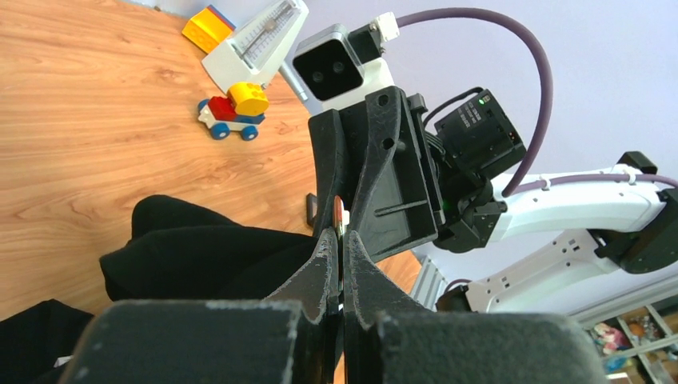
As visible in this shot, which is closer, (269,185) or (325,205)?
(325,205)

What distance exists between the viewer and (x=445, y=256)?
2.917ft

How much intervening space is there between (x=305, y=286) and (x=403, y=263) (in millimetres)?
718

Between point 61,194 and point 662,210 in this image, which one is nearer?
point 61,194

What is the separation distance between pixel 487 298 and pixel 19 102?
62.1 centimetres

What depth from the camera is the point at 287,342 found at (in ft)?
0.104

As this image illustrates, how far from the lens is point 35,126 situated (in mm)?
341

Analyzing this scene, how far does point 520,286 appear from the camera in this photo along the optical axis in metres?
0.492

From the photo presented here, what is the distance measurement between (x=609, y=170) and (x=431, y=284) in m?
0.515

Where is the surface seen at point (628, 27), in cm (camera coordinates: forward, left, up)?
(62.7, -52.0, 30.8)

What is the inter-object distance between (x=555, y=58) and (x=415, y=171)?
656mm

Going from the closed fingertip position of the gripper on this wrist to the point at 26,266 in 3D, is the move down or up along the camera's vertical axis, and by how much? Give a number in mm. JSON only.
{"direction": "down", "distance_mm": 40}

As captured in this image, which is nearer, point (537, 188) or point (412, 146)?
point (412, 146)

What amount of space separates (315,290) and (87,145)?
0.403 metres

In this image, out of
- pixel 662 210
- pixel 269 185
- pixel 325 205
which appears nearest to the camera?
pixel 325 205

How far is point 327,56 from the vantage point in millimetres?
240

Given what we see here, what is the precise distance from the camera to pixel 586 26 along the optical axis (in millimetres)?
653

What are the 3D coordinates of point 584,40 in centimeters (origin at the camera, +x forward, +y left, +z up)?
(66.0, -46.1, 29.9)

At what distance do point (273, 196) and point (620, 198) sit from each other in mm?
453

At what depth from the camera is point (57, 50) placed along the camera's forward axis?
0.409 m

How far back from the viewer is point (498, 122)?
0.873 feet

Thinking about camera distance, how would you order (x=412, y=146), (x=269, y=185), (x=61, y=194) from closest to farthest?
1. (x=412, y=146)
2. (x=61, y=194)
3. (x=269, y=185)

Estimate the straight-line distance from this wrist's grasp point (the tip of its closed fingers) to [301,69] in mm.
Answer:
150

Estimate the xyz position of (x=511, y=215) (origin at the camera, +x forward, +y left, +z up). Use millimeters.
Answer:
(341, -164, -20)

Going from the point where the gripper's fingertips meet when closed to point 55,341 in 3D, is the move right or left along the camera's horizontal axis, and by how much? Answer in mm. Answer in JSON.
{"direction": "left", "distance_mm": 211}

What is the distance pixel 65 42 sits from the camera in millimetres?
423

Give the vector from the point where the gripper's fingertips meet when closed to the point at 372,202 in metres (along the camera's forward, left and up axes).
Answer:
(0.036, -0.016, 0.014)
